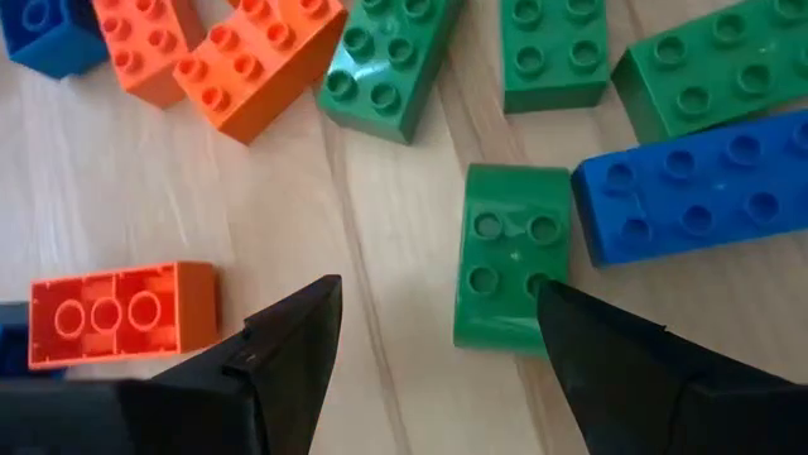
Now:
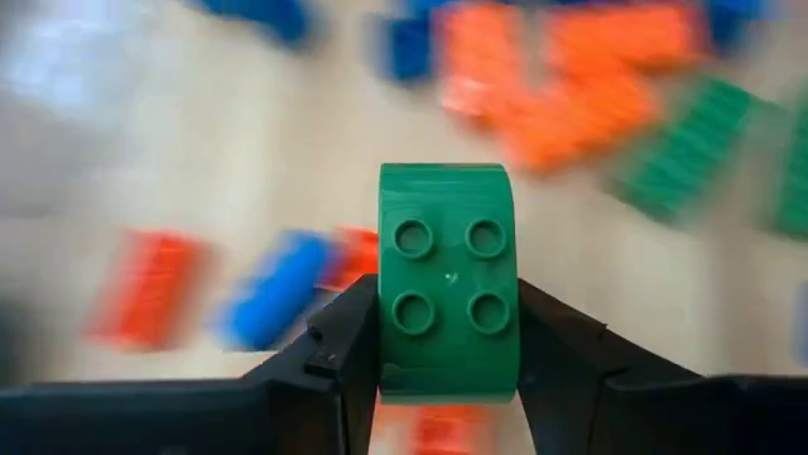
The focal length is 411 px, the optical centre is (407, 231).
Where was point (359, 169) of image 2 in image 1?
[63, 203]
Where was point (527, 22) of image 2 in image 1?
out of view
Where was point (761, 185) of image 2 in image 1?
[500, 59]
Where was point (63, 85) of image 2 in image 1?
out of view
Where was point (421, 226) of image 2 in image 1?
moved
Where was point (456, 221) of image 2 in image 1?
moved
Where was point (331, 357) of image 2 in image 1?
on the gripper
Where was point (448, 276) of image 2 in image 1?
moved
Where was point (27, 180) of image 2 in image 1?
out of view
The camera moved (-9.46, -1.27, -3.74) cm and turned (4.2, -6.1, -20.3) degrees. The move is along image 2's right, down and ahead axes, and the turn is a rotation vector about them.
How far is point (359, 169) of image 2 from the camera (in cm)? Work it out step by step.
Match in image 1: (63, 203)
Lens distortion: small
With the camera's turn undone = (63, 203) rotated by (-4.2, 6.1, 20.3) degrees = (157, 133)
Disparity in x = 157 - 359 = -202 px
Pixels from centre = 157 - 407 = -250 px
Depth = (focal length * move right - pixels from centre * move ahead) / disparity = (411 * (-9.46) - (-250) * (-3.74)) / (-202) = (-3888.06 - 935) / (-202) = -4823.06 / (-202) = 23.9 cm
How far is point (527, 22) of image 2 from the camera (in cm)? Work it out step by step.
Match in image 1: out of view, so can't triangulate
Estimated depth: about 23.6 cm
